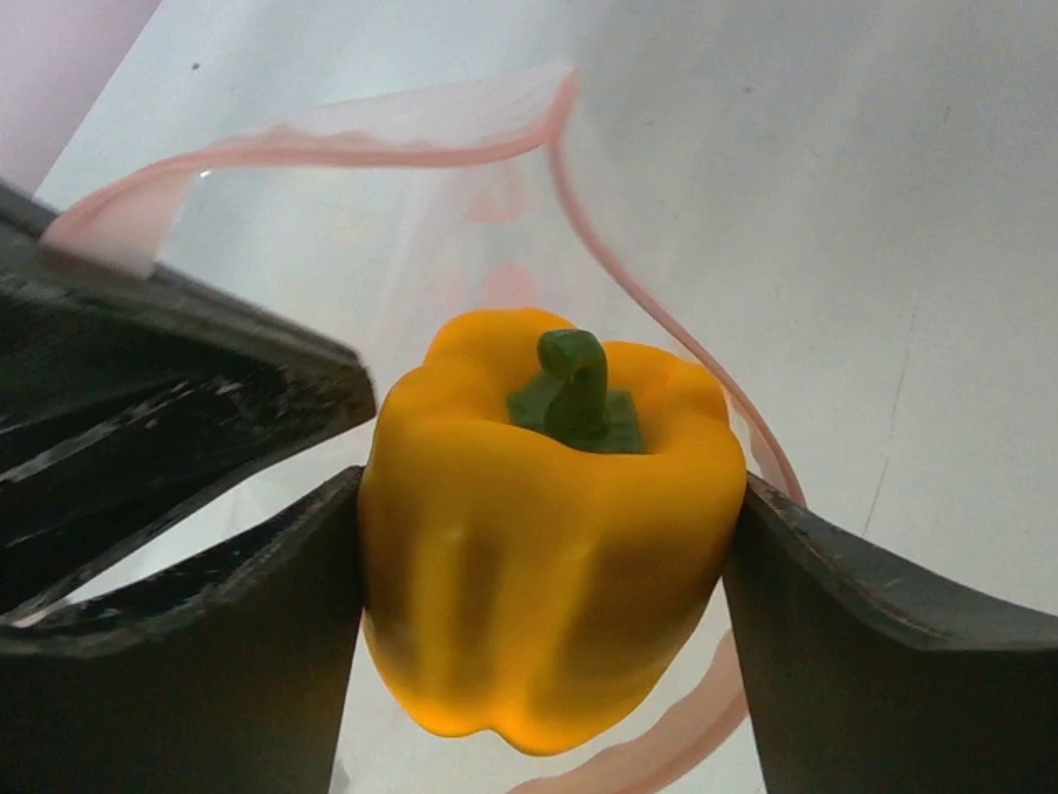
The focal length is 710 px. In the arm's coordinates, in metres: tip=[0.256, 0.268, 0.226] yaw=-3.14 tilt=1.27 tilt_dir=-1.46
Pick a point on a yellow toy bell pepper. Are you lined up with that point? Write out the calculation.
Yellow toy bell pepper: at (554, 480)
Spot straight below the gripper: (545, 481)
Offset right in the image ≈ 0.016 m
Offset up in the image ≈ -0.011 m
Image right, in the arm's axes = (cos(yaw), sin(yaw)) = (cos(-3.14), sin(-3.14)) = (-1.000, -0.002)
Image up, in the arm's axes = (-sin(yaw), cos(yaw)) = (0.002, -1.000)
Move = offset right × image right + offset up × image up = 0.016 × (-1.000, -0.002) + (-0.011) × (0.002, -1.000) = (-0.016, 0.011) m
Goal = tip + move = (0.256, 0.268) + (-0.016, 0.011) = (0.240, 0.279) m
Length of the move = √((-0.016)² + 0.011²) = 0.019 m
Lined up (within 0.02 m)? 0.019 < 0.02, so yes
